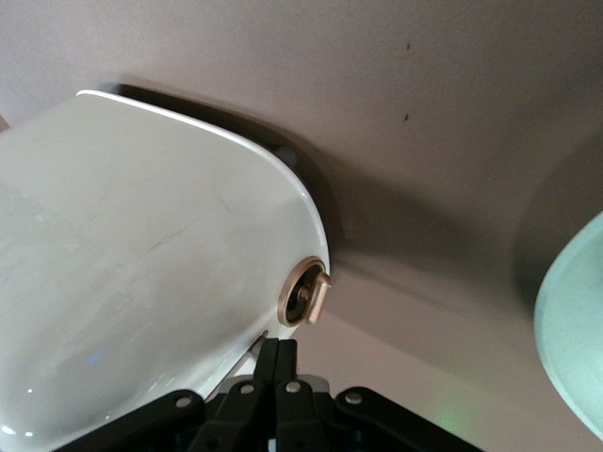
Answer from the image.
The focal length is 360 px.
Out of the point at 222,232 and the point at 387,22, which one is the farther away?

The point at 222,232

How far from the camera would you say the point at 160,91 is? Roughly is fine.

231 mm

Depth check: is the point at 127,39 in front of the point at 588,361 from the camera's point of view? Answer yes or no.

No

